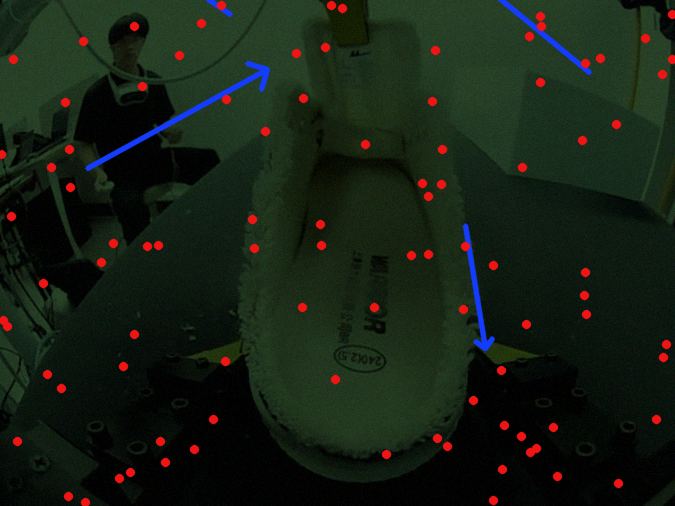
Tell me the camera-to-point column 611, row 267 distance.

Around 16.3 cm

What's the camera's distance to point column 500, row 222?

Around 22.4 cm

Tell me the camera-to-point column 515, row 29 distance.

Around 96.0 cm

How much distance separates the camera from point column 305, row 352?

Around 9.7 cm

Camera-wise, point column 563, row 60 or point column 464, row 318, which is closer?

Point column 464, row 318

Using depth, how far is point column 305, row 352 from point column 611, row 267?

Around 24.5 cm

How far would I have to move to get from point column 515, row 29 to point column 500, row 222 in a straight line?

Around 152.1 cm

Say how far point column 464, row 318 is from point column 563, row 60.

Around 181.3 cm

